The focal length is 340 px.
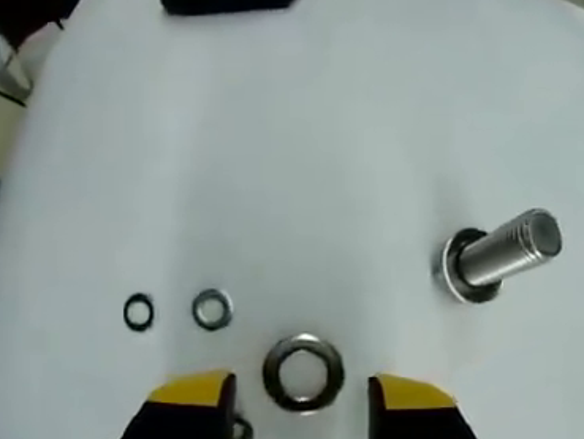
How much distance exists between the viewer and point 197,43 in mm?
201

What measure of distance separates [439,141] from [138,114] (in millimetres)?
175

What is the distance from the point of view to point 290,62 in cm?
19.1

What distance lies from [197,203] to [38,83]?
0.652 ft

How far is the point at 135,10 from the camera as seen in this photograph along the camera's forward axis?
0.224 meters

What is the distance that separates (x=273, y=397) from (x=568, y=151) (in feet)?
0.779

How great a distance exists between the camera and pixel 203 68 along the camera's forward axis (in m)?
0.192

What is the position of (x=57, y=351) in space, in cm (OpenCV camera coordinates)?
(-12.3, 6.8, 13.6)

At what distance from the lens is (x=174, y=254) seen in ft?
0.499

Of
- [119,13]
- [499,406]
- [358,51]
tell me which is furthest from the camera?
[119,13]

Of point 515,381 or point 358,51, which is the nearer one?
point 515,381

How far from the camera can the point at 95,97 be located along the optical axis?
19.0 centimetres

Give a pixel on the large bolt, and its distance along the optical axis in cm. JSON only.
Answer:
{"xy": [500, 254], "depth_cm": 10.1}

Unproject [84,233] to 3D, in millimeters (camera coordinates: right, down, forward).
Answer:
(-112, 7, 157)

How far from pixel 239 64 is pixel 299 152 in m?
0.076

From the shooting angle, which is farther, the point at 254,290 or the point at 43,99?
the point at 43,99

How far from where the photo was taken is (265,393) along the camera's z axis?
0.130m

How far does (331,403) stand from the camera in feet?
0.420
